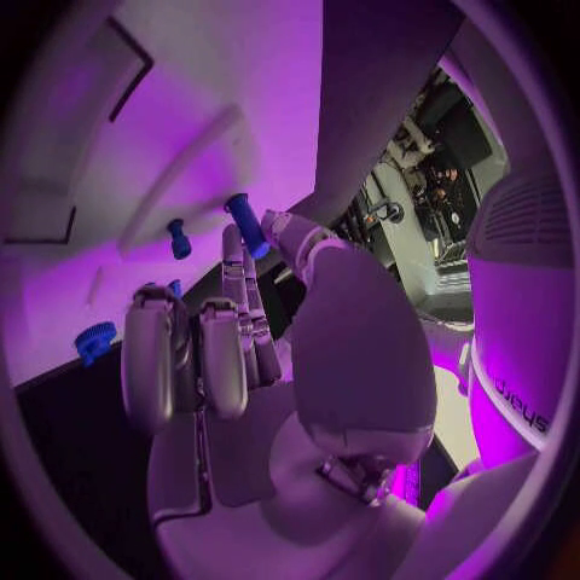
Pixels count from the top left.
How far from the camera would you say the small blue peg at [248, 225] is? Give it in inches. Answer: 4.5 in
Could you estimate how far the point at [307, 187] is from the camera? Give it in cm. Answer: 19.2 cm
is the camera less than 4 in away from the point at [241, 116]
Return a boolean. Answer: true
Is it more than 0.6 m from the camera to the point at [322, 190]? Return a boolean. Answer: false
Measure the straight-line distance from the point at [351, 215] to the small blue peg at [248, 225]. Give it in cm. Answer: 53.4 cm
